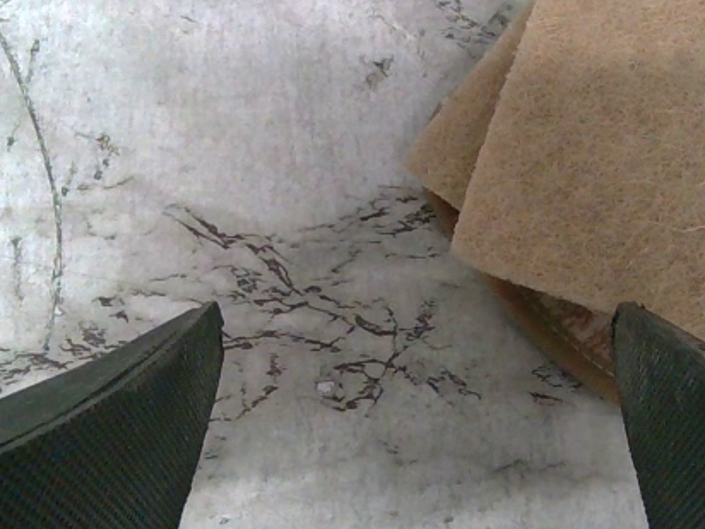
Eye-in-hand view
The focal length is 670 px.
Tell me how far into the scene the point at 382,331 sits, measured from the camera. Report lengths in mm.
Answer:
Somewhere near 181mm.
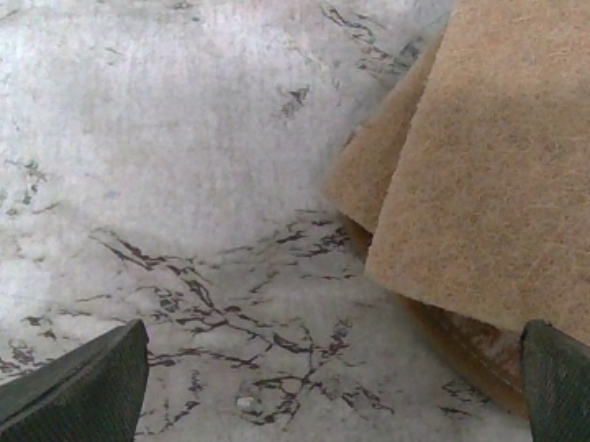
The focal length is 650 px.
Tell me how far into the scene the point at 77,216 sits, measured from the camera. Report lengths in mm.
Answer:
Somewhere near 193mm.
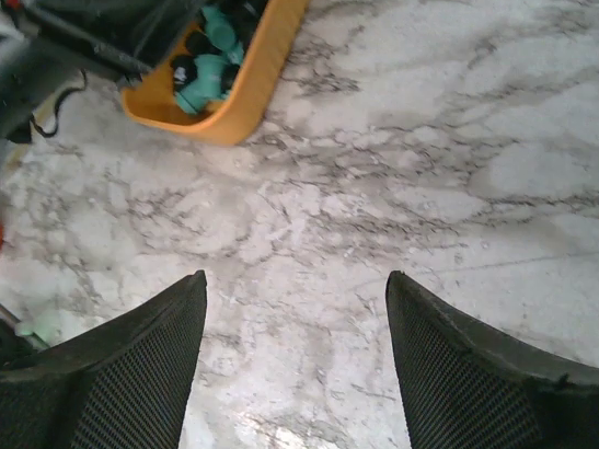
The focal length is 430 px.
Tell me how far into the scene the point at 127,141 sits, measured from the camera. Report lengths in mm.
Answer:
Somewhere near 553mm.
